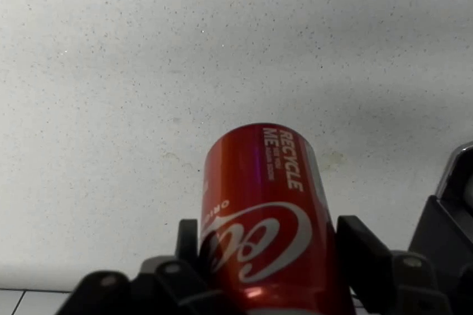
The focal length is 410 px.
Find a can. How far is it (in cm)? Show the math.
Position in the image: (259, 172)
Endpoints: (210, 249), (330, 218)
Size in the image = √((330 - 210)² + (249 - 218)²) = 124 px
Physical size ≈ 4.9 cm
Distance = focal length · physical size / size in the image = 410 · 4.9 / 124 = 16.2 cm
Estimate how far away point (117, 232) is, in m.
0.736
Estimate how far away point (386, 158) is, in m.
0.604
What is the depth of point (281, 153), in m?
0.173
